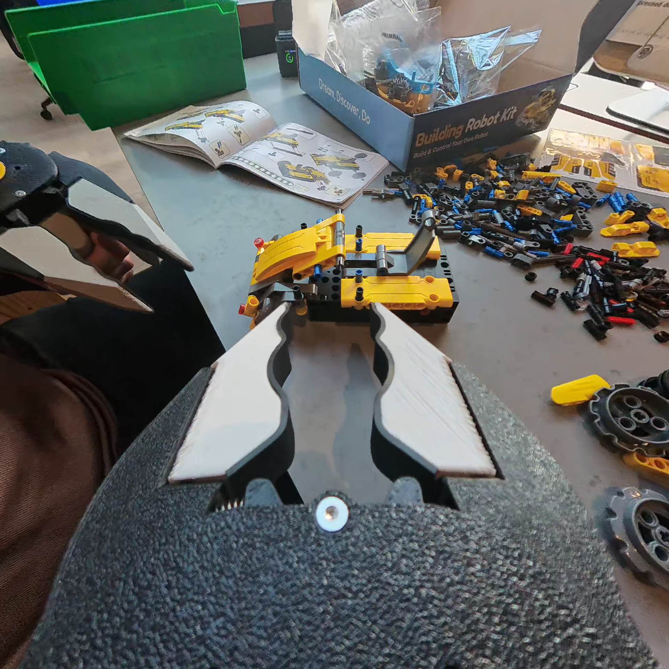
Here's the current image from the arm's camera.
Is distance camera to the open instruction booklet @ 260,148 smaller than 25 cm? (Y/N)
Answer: N
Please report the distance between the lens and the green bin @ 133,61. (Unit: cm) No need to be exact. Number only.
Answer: 39
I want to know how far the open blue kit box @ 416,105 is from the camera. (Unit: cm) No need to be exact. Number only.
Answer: 38
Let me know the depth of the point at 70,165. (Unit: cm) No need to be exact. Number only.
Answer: 21
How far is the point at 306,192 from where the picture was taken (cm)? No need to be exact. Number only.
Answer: 31
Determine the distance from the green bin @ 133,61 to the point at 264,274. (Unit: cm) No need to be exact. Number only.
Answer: 46
